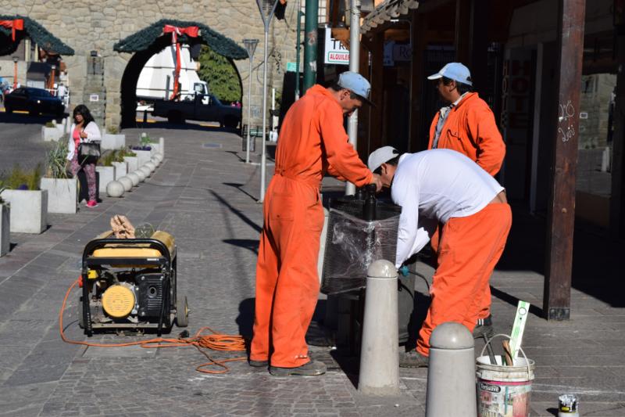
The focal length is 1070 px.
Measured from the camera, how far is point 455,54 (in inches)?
563

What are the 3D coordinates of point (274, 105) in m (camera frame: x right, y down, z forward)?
(-1.58, -4.31, 44.50)

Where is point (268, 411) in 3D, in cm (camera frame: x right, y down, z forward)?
(-25, 114, 598)

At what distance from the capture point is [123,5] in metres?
43.2

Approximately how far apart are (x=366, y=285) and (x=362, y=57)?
19.4 m

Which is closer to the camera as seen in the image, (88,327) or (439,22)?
(88,327)

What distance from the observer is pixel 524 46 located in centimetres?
1845

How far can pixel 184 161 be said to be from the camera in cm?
3011

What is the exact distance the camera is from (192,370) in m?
6.91

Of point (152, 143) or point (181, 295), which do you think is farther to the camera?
point (152, 143)

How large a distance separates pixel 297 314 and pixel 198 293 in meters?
3.05

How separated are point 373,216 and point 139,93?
6141cm

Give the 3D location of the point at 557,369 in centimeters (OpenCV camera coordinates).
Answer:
(162, 106, 703)

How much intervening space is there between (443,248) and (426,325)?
52 cm

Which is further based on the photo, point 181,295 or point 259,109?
point 259,109

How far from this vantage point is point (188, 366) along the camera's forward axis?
23.0 ft

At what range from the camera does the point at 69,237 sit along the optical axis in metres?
13.1

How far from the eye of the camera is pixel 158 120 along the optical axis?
200 ft

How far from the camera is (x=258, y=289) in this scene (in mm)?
7078

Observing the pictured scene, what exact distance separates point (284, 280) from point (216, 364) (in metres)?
0.80

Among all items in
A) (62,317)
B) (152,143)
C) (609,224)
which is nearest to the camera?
(62,317)

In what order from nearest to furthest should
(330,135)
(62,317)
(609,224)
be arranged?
1. (330,135)
2. (62,317)
3. (609,224)

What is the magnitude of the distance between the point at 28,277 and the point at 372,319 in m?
4.92
